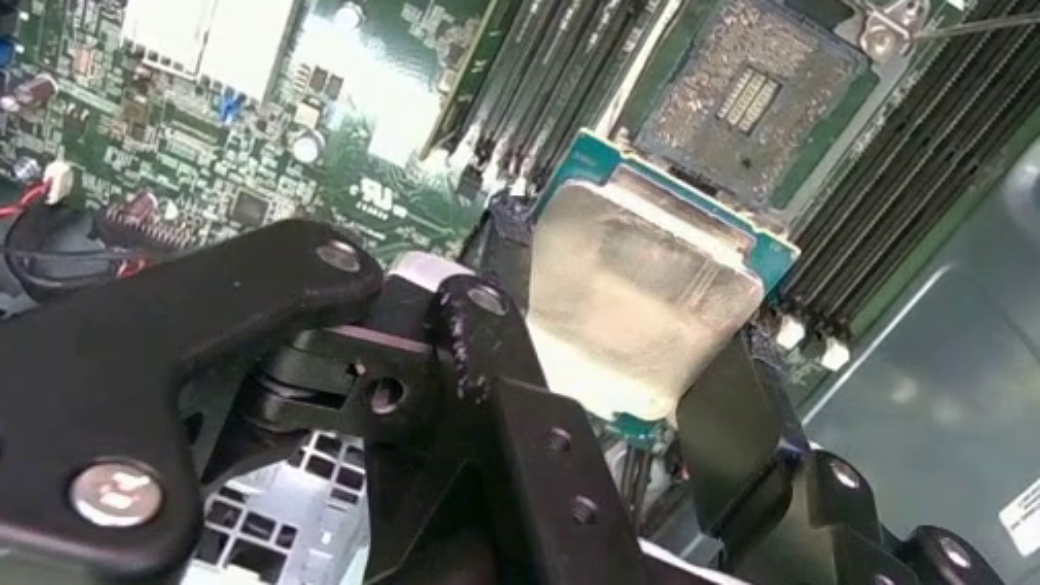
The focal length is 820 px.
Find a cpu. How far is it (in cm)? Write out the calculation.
Location: (637, 291)
Endpoints: (533, 238), (723, 345)
Apparent size = √((723 - 533)² + (345 - 238)²) = 218 px
Real size ≈ 4.1 cm
Depth = focal length × real size / apparent size = 820 × 4.1 / 218 = 15.4 cm
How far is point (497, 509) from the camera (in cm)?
8.0
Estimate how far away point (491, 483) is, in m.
0.083
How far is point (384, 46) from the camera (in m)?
0.252
